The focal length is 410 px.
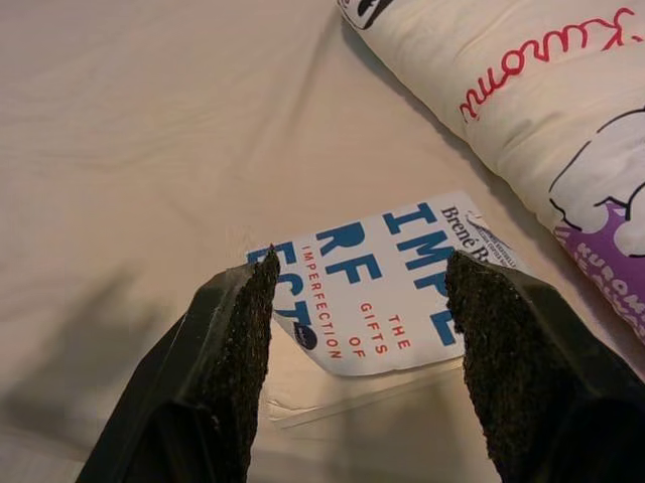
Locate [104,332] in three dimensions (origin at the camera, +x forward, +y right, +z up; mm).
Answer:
(347, -184, -79)

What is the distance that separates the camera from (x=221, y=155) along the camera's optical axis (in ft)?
1.429

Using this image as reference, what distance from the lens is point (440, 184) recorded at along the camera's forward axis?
0.369m

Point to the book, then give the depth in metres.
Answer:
[389,292], 0.317 metres

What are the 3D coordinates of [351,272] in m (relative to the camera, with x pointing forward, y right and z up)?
(0.332, 0.024, -0.027)

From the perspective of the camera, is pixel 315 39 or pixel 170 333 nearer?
pixel 170 333

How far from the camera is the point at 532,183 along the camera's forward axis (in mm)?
290

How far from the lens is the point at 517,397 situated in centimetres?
7.2

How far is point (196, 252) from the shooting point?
37.3 cm

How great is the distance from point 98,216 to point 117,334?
138 mm

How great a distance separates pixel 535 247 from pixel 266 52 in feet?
1.313

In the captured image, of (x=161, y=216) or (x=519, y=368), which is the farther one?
(x=161, y=216)

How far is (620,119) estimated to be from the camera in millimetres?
253

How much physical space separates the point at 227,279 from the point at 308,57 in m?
0.478

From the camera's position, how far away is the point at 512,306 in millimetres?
75

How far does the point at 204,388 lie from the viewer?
0.060 meters

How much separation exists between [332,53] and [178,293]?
1.114ft

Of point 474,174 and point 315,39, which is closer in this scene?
point 474,174
